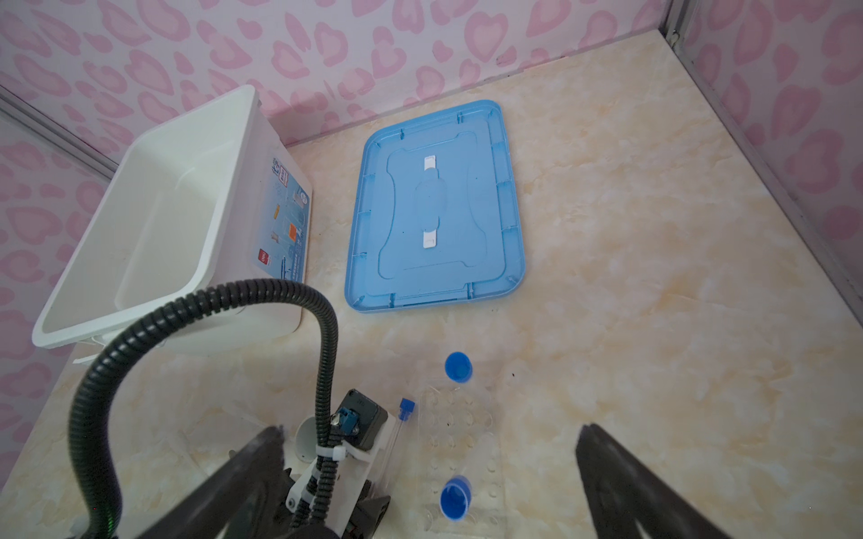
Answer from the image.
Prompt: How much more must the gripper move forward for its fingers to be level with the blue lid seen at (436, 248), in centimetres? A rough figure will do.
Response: Looks like 32 cm.

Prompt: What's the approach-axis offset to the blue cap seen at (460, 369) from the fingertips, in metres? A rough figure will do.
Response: Approx. 0.08 m.

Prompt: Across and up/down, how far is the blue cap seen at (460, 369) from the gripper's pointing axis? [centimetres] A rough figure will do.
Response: The gripper should go 2 cm right and 5 cm down.

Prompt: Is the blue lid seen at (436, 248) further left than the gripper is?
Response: no

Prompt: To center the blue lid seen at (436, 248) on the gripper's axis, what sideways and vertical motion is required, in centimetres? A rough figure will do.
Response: You'd move 1 cm right and 8 cm down.

